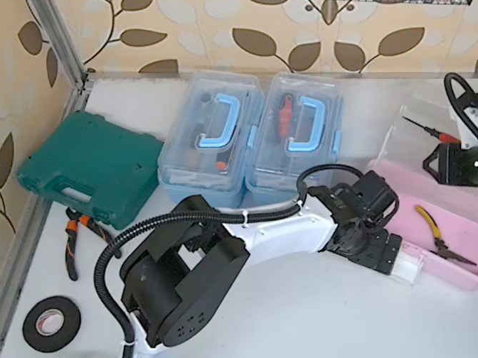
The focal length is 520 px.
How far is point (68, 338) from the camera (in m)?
0.85
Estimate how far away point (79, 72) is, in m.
1.24
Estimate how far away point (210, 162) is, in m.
0.97
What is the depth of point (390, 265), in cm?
83.4
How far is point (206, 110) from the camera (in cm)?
106.4
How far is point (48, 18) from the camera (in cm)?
111.5
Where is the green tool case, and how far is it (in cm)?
(108, 170), 100.4 cm
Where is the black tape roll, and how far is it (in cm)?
(69, 331), 85.0 cm
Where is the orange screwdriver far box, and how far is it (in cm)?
(284, 115), 105.5 cm
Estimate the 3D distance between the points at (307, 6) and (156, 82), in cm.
40.0
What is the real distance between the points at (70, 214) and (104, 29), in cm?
42.1
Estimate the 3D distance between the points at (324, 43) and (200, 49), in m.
0.28
